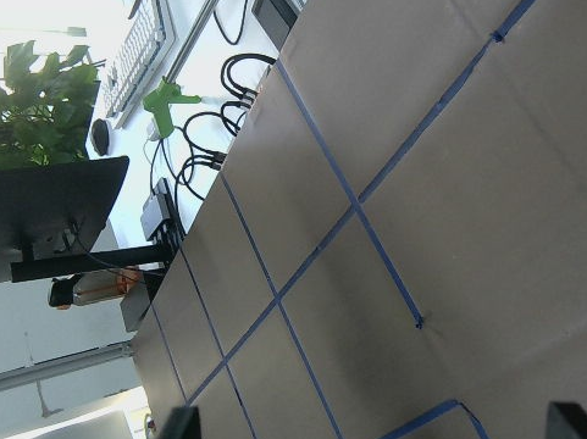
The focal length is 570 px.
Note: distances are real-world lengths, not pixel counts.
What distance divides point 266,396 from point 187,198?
46.9cm

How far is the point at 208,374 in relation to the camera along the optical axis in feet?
3.540

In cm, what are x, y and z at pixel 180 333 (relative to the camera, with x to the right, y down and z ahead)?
(-22.8, 23.1, 116.7)

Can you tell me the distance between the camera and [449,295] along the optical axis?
562mm

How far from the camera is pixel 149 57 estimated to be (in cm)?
122.5

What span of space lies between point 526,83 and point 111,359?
1.234 m

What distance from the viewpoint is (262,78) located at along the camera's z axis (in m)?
0.864

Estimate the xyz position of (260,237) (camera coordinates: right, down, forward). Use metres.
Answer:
(-0.049, 0.026, 0.854)

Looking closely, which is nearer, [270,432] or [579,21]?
[579,21]

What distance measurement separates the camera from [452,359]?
0.572 m

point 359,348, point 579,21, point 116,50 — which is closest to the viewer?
point 579,21

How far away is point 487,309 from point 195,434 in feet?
1.441

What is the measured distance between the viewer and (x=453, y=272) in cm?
55.5

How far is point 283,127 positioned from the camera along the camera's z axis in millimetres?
764

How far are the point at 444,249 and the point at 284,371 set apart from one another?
0.382 m

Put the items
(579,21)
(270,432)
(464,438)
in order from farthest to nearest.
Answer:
(270,432), (464,438), (579,21)

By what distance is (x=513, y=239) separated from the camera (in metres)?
0.493

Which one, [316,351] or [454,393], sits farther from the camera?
[316,351]

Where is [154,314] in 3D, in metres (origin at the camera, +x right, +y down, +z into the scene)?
(-0.305, 0.208, 1.274)

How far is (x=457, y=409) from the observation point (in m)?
0.575

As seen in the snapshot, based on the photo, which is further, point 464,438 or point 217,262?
point 217,262

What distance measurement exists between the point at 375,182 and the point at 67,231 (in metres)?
0.804

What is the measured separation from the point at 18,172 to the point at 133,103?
470 millimetres
